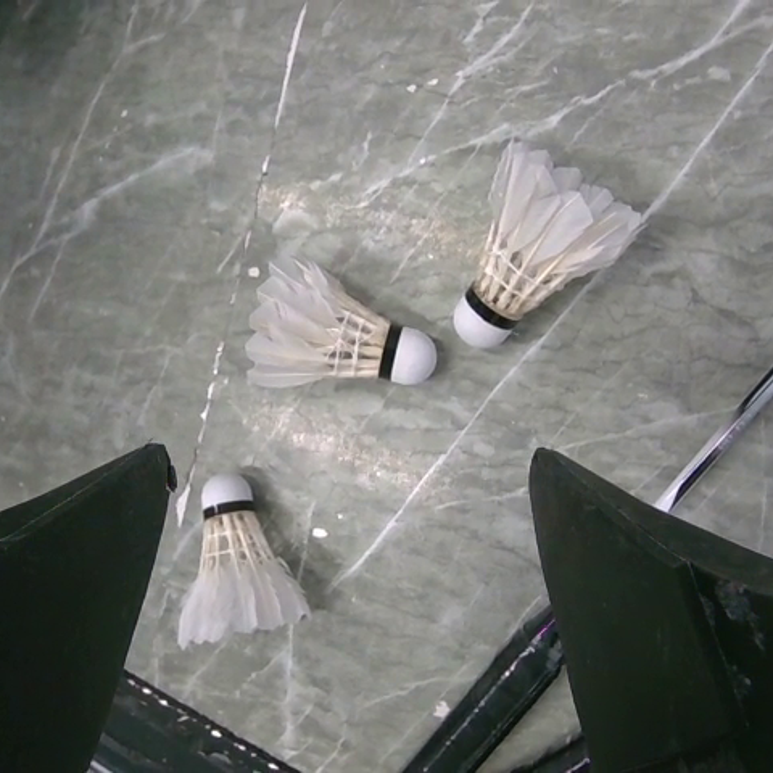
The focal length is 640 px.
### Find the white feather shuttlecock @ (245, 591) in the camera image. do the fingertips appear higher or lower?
higher

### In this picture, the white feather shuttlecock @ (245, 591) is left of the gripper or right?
left

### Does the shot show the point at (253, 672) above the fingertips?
no

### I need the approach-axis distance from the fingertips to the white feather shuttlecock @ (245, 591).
3.4 centimetres

